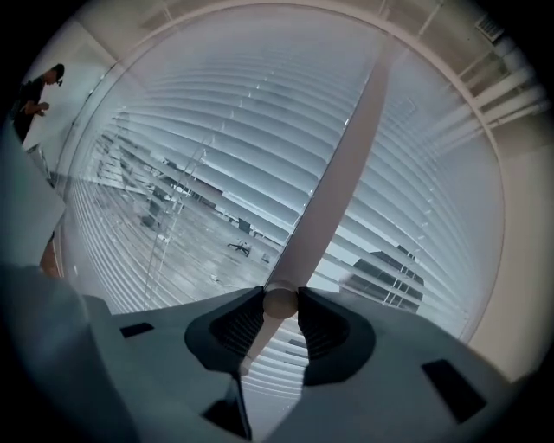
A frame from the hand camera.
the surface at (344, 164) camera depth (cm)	11
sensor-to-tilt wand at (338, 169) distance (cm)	11
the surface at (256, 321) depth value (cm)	9
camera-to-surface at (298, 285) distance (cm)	11
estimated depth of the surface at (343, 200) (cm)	11
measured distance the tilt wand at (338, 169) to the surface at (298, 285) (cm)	11
